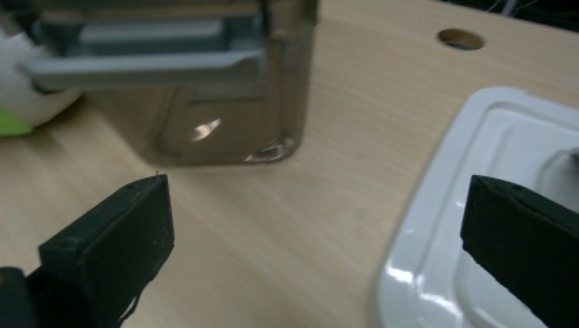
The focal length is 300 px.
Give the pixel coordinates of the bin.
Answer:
(185,82)

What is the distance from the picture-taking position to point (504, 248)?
0.236ft

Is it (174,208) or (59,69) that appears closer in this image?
(59,69)

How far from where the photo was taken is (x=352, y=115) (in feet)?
0.81

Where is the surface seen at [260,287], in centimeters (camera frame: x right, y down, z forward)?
(-1.6, 6.8, 16.1)

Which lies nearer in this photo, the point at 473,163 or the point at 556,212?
the point at 556,212

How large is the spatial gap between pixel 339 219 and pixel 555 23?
2116 millimetres

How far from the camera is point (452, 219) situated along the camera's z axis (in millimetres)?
184

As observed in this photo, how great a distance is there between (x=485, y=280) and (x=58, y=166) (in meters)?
0.29

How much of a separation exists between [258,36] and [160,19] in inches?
1.51

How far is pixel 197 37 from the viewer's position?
0.366 ft

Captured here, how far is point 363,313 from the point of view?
152mm

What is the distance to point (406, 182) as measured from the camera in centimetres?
20.3

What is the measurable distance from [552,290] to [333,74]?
0.25 m

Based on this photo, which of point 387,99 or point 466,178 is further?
point 387,99

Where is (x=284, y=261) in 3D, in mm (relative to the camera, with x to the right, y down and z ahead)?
(-2, 56, 170)

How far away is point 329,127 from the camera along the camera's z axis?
23.9cm

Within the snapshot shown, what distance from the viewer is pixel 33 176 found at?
214mm
